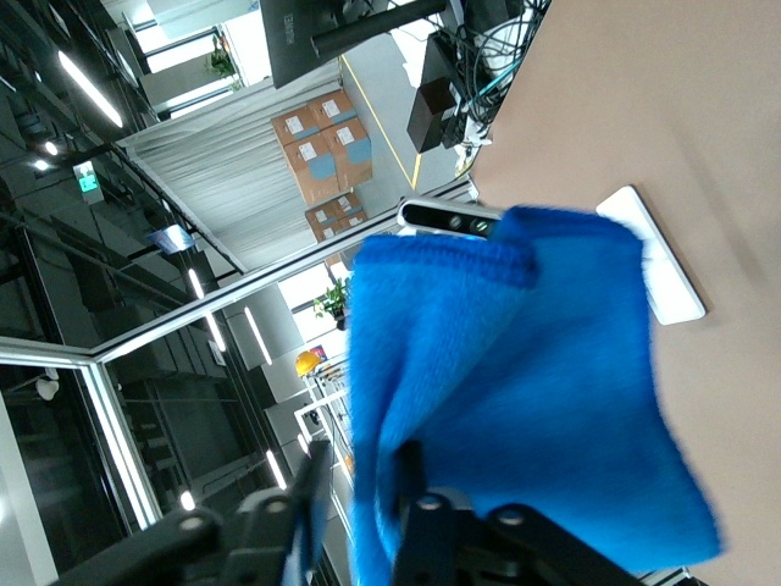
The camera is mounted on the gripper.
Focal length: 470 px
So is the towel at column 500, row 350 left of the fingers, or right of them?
right
